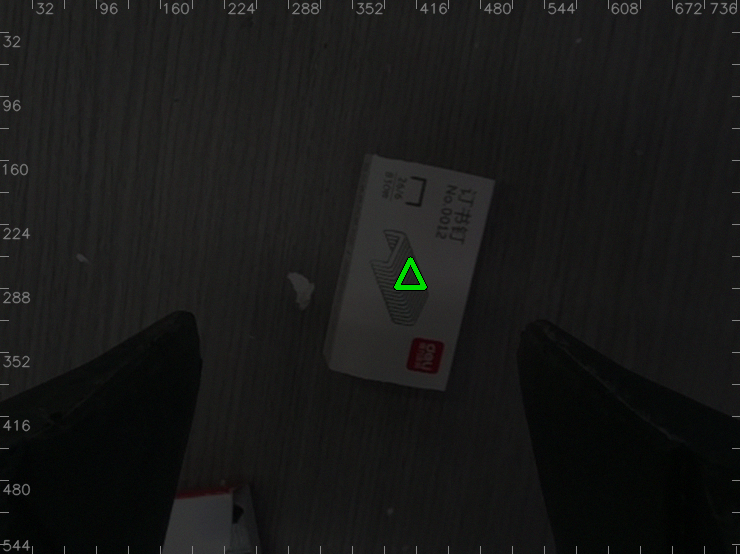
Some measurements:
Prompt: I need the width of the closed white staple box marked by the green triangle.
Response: 3.2 cm

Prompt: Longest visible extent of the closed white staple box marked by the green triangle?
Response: 5.3 cm

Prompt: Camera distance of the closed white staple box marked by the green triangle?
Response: 15.9 cm

